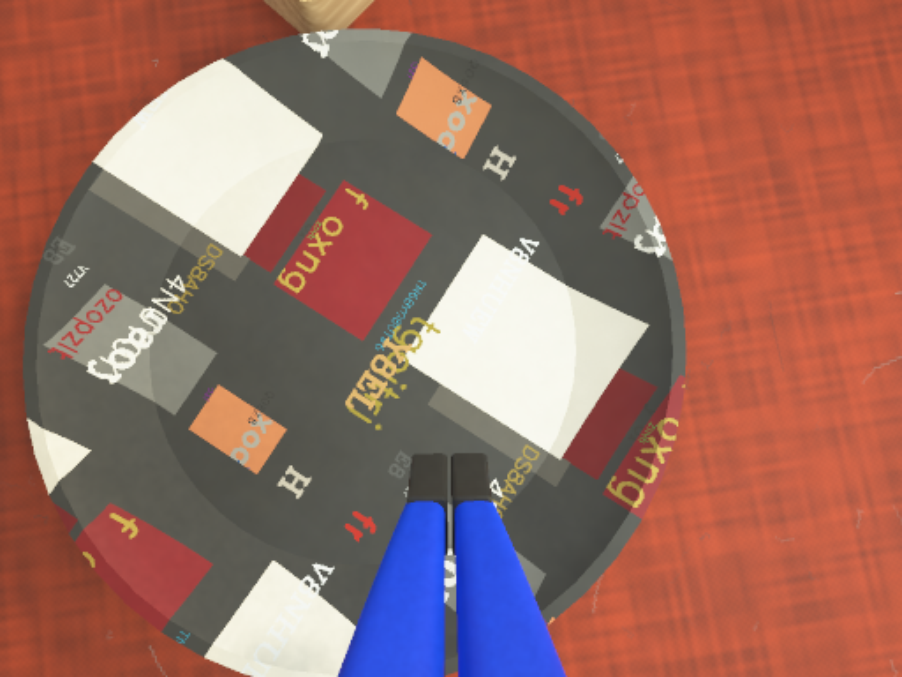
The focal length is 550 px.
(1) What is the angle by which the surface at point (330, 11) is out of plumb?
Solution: 0 deg
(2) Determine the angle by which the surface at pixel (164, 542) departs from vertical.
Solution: 61 deg
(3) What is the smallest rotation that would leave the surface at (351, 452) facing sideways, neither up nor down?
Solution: 90 deg
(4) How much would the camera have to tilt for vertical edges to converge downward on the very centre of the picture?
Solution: 6 deg
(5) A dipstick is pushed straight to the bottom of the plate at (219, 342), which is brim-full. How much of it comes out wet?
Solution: 1.5 cm
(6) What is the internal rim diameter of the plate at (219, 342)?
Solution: 19.6 cm
